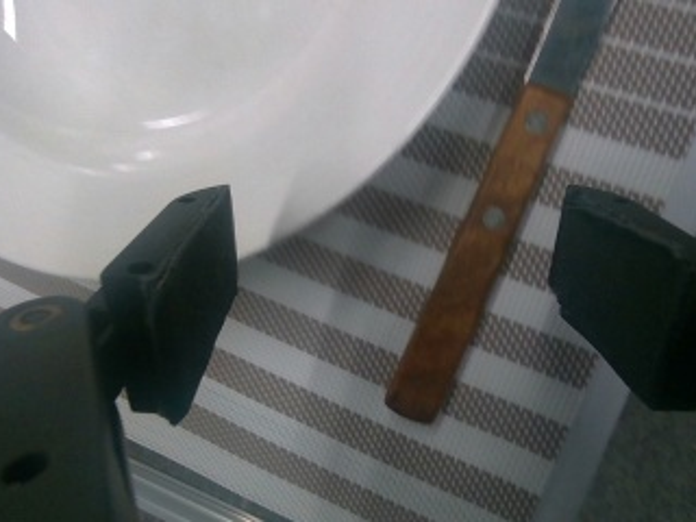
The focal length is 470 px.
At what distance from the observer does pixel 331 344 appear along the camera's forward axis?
14.6 centimetres

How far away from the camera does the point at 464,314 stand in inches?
4.96

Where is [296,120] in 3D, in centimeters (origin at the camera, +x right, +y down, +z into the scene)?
(-1.3, -3.7, 12.5)

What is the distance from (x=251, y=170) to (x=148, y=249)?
4.9cm

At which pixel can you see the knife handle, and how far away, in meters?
(475,262), 0.125 meters

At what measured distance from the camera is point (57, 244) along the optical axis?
0.130 m

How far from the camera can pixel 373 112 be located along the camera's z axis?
0.112m

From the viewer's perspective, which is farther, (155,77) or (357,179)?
(155,77)

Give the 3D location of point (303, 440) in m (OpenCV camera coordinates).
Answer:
(-0.014, 0.057, 0.151)

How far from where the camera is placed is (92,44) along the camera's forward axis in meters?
0.147

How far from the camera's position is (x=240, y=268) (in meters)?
0.153

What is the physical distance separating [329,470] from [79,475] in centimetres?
11.3

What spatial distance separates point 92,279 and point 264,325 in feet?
0.165

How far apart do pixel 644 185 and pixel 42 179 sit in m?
0.165

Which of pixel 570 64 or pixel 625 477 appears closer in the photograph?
pixel 570 64

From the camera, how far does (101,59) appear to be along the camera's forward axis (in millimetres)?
146

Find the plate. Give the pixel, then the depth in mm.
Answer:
[177, 98], 140 mm

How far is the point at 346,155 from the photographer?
113mm

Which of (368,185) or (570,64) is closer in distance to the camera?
(570,64)
